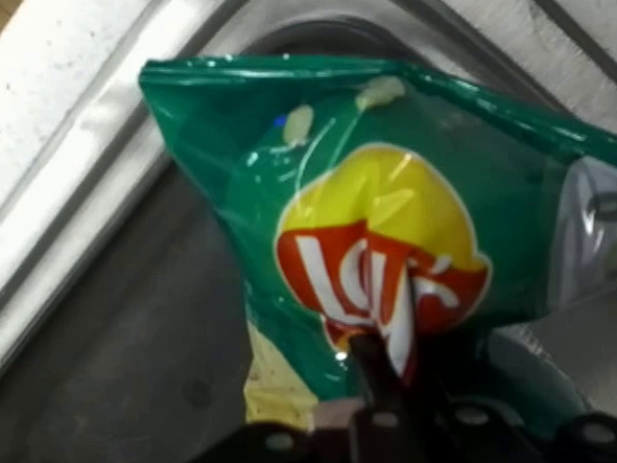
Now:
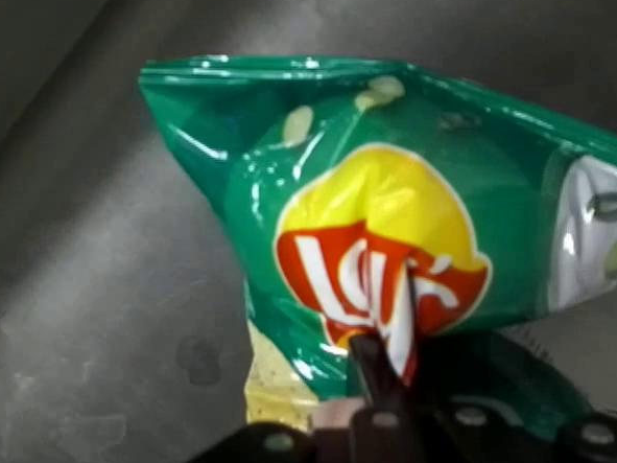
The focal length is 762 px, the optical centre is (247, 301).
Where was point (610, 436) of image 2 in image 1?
on the gripper
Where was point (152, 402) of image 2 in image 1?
[168, 424]
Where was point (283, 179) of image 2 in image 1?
moved
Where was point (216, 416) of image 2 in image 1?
[217, 426]
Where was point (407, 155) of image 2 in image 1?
moved
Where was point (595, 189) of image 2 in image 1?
moved
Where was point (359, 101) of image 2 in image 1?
moved
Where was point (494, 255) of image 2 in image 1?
moved
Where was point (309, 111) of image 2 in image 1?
moved
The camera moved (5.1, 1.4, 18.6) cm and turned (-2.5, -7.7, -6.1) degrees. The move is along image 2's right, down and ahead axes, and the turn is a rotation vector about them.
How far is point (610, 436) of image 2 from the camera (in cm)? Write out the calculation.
Match in image 1: it moves with the camera, so can't triangulate
Estimated depth ~ 11.7 cm
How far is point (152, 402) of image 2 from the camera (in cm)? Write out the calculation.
Match in image 1: (168, 424)
Lens distortion: small
With the camera's turn undone = (168, 424) rotated by (2.5, 7.7, 6.1) degrees = (260, 386)
Shift in x = 260 - 152 = 108 px
Pixels from centre = 260 - 247 = 13 px
Depth = (focal length * move right - pixels from centre * move ahead) / shift = (762 * 5.1 - 13 * 18.6) / 108 = (3886.2 - 241.8) / 108 = 3644.4 / 108 = 33.7 cm
